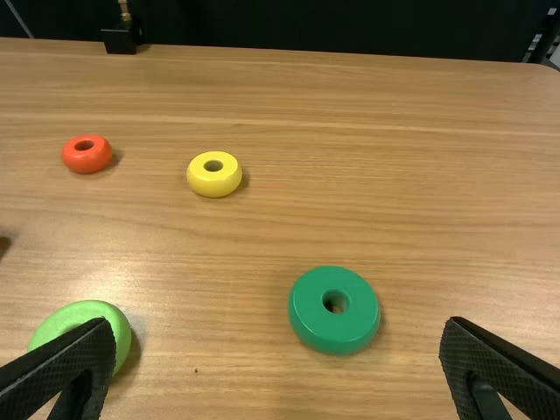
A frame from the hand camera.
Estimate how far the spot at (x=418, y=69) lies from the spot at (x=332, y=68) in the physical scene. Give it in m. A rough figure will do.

Roughly 0.13 m in a straight line.

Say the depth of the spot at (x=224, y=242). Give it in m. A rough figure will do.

The depth is 0.27 m.

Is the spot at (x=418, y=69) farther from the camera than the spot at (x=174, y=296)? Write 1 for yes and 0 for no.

1

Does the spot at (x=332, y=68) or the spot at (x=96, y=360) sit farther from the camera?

The spot at (x=332, y=68) lies farther out.

